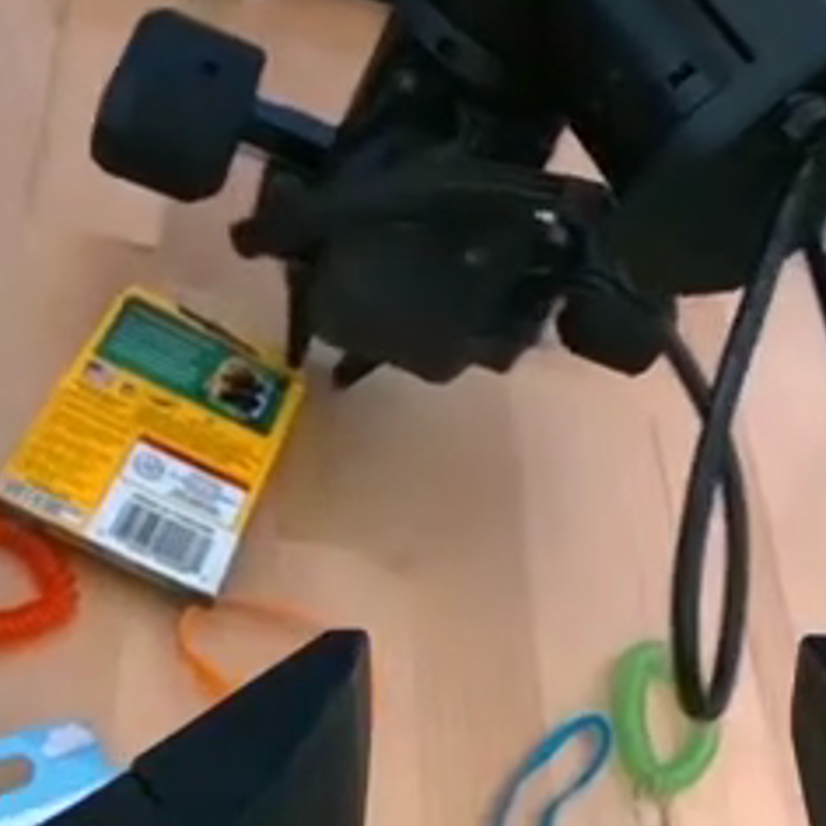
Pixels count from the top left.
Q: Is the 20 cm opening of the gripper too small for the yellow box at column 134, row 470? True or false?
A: False.
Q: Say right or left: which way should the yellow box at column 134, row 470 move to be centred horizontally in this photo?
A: right
